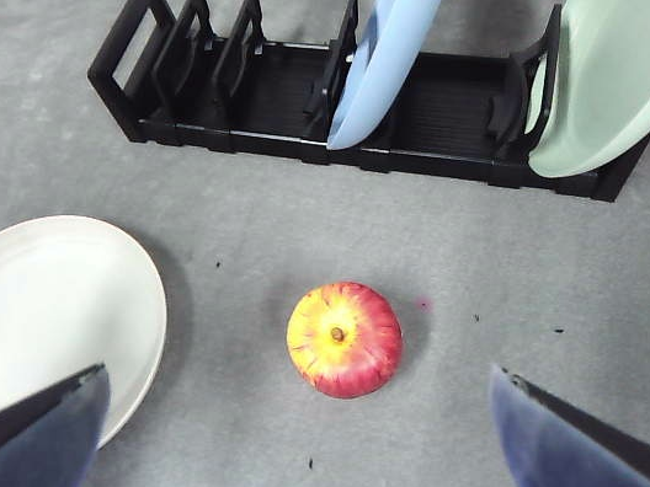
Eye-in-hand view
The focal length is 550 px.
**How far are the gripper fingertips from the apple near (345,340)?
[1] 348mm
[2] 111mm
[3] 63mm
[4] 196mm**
4

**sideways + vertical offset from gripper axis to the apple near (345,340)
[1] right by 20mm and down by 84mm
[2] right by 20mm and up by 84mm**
1

